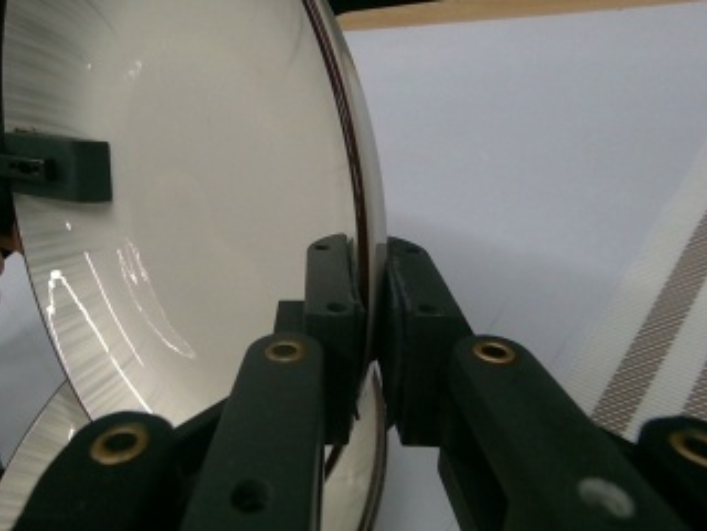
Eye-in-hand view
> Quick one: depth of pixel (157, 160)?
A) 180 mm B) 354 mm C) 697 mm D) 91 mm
A
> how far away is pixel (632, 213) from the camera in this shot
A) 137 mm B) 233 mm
B
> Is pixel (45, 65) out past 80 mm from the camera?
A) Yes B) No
A
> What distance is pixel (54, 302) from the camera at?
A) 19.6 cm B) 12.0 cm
A
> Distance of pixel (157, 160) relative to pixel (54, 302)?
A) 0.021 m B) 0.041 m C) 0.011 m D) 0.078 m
D
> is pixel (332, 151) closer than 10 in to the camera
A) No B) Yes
B
